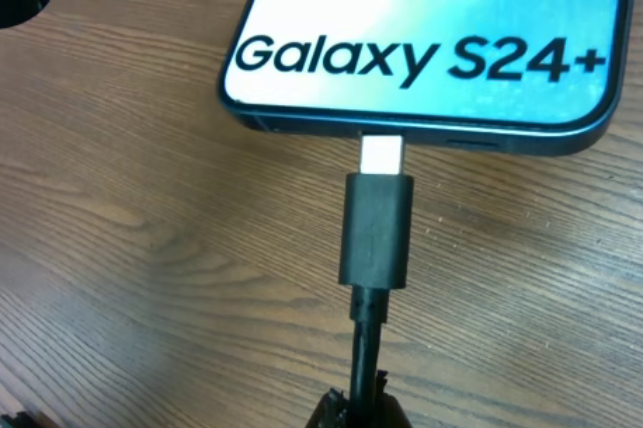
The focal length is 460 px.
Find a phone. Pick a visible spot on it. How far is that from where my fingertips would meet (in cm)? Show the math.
Where the fingertips would meet: pixel (370, 417), depth ~ 9.5 cm
Phone: pixel (469, 75), depth ~ 8.7 cm
Ahead = object depth - fingertip depth = 8.7 - 9.5 = -0.8 cm
Right of the fingertips ~ 1.9 cm
Down from the fingertips ~ -6.8 cm
Total distance = sqrt(ahead**2 + right**2 + down**2) = sqrt((-0.8)**2 + 1.9**2 + (-6.8)**2) = 7.1 cm
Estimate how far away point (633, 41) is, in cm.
26.9
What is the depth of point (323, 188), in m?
0.330
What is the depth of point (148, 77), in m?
0.419
